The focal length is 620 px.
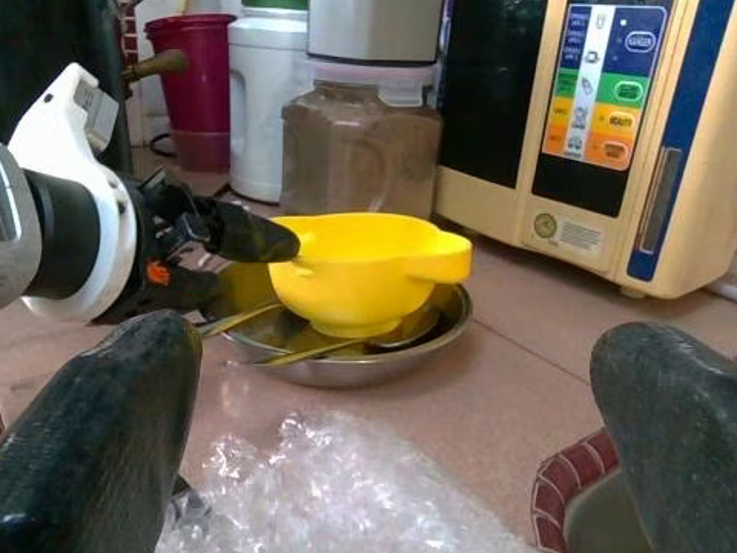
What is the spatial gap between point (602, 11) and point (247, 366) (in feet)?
1.056

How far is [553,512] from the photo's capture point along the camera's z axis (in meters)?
0.263

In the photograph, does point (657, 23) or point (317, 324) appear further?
point (657, 23)

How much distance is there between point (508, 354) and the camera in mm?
382

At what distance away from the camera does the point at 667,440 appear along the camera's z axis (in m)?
0.081

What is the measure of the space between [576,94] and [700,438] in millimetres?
405

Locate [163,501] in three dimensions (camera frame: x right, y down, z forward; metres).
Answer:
(-0.029, 0.032, 0.085)

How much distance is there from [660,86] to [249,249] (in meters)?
0.280

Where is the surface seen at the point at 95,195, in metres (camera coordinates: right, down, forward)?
(-0.104, -0.031, 0.230)

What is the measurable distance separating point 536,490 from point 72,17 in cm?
38.2

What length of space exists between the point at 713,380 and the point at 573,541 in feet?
0.773

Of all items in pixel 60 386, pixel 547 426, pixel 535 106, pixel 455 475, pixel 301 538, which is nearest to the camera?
pixel 60 386

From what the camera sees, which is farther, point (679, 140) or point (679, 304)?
point (679, 304)

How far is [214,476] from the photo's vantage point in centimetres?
22.9

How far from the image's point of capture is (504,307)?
44.2 cm

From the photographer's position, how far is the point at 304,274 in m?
0.331

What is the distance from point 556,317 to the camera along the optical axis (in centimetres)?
43.3

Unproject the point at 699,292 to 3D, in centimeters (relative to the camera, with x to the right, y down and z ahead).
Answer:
(25.6, 1.3, 49.0)

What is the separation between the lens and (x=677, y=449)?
78mm

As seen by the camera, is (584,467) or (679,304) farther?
(679,304)

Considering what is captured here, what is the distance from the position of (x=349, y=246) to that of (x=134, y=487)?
1.095 ft

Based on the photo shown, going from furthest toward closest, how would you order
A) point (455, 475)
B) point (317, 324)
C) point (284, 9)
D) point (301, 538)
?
point (284, 9), point (317, 324), point (455, 475), point (301, 538)

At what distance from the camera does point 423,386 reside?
0.341 metres
